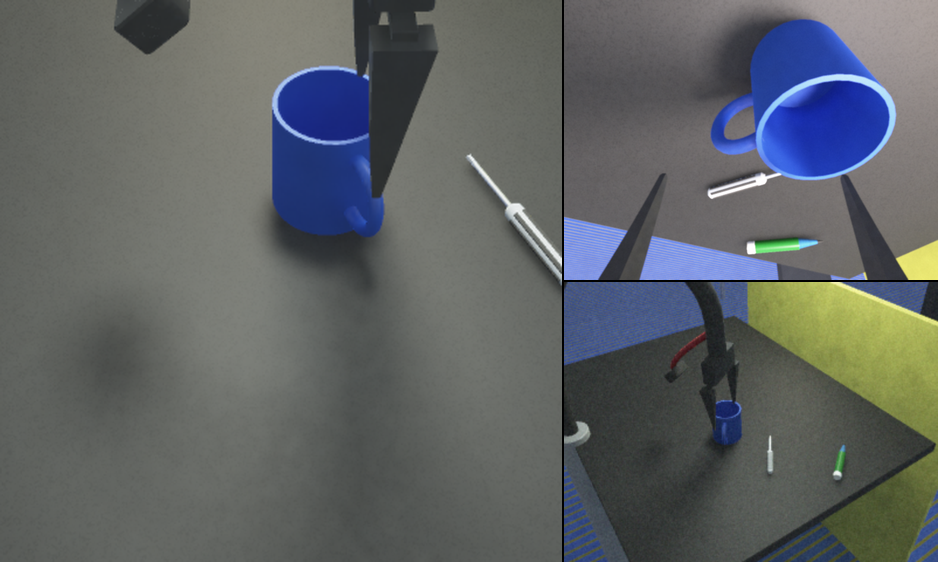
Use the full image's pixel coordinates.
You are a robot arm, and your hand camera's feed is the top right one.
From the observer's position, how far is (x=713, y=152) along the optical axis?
26.4 centimetres

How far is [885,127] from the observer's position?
0.139 meters

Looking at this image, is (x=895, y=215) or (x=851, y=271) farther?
(x=851, y=271)

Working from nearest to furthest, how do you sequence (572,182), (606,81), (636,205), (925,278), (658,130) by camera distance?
(606,81)
(658,130)
(572,182)
(636,205)
(925,278)

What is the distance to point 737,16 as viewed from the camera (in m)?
0.174

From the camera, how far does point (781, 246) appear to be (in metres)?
0.389

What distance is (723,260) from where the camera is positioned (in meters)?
2.463

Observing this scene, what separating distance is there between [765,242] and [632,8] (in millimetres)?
358

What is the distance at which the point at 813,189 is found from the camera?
31.5 centimetres

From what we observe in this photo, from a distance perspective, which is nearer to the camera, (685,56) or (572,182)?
(685,56)

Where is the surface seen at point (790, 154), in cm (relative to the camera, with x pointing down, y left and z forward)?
(1.0, -2.8, 17.5)

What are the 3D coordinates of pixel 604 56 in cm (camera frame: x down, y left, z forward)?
(-6.5, 11.5, 18.9)

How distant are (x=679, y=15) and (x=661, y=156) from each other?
0.487 feet

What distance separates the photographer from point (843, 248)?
43.7cm

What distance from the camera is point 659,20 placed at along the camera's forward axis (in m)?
0.173

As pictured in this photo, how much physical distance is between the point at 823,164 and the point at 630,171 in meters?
0.219

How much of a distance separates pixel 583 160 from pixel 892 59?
1.043ft

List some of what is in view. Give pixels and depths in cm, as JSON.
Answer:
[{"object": "marker", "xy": [780, 244], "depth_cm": 38.9}, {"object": "screwdriver", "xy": [739, 184], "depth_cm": 28.4}, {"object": "mug", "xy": [814, 114], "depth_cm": 20.9}]
